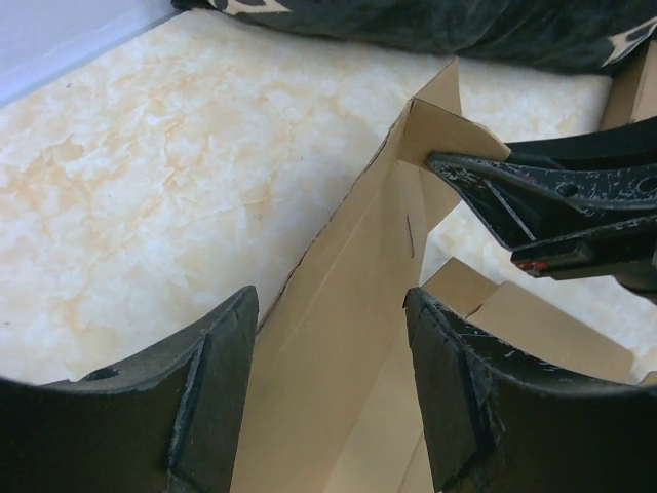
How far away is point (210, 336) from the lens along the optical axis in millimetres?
98

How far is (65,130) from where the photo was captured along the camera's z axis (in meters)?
0.400

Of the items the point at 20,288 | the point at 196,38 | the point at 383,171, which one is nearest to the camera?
the point at 383,171

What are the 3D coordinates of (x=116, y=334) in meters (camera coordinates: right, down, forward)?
(-0.186, 0.075, 0.341)

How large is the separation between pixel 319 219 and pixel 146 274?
0.175m

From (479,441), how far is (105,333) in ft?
1.136

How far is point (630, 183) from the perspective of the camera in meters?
0.178

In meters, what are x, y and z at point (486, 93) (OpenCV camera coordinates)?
(0.207, -0.208, 0.541)

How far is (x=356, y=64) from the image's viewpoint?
1.684 ft

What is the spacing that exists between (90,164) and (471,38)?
447 millimetres

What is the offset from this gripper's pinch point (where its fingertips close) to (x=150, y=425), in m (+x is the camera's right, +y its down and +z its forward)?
(-0.031, 0.010, -0.085)

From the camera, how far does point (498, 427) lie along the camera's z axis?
69mm

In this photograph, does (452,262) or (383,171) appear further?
(452,262)

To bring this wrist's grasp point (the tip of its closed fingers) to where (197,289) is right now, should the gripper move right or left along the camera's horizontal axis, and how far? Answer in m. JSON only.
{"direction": "left", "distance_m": 0.126}

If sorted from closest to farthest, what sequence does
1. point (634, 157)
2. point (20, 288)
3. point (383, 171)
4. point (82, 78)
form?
1. point (634, 157)
2. point (383, 171)
3. point (20, 288)
4. point (82, 78)

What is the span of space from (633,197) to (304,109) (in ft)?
1.202

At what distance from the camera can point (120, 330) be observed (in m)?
0.343

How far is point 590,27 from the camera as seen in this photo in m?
0.459

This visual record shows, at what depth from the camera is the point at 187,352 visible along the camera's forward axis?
0.289ft

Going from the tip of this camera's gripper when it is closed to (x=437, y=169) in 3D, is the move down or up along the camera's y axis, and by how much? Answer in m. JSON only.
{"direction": "up", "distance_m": 0.065}

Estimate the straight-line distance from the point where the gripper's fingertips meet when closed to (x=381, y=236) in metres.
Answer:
0.123

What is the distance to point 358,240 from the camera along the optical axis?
0.237 meters

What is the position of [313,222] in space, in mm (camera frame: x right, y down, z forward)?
(-21, -26, 418)

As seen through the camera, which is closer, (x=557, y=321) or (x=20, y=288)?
(x=20, y=288)

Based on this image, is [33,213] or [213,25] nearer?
[33,213]

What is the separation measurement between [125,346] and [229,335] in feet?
0.913

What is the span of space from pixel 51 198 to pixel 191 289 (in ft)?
0.519
